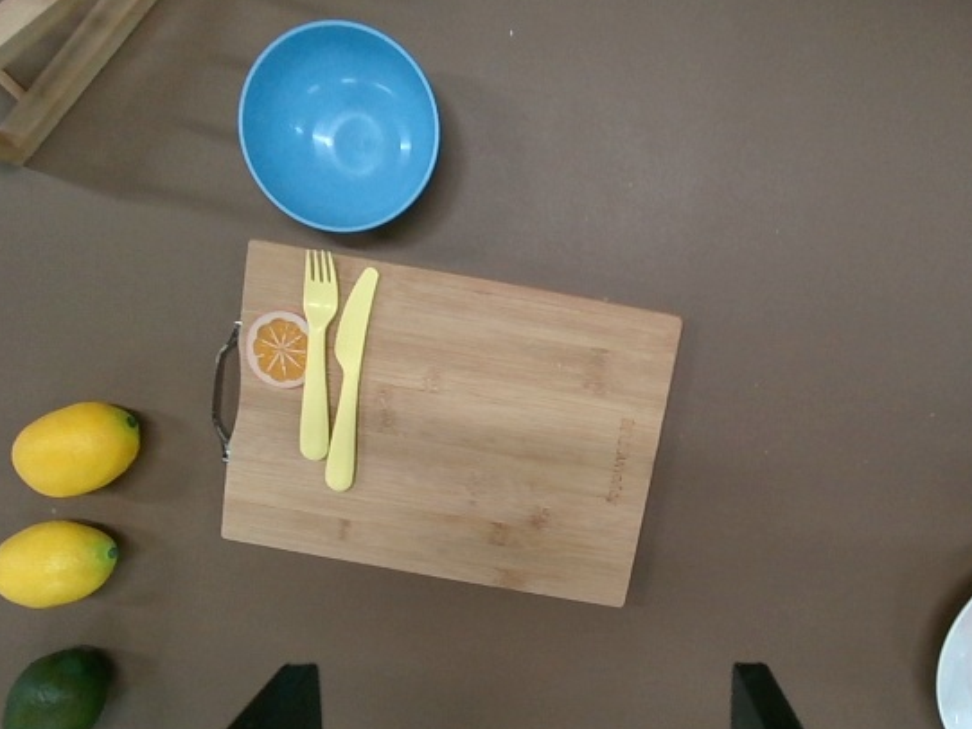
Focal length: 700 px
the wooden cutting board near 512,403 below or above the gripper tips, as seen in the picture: above
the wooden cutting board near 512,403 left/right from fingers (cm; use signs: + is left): 3.5
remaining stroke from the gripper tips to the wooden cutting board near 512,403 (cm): 37.5
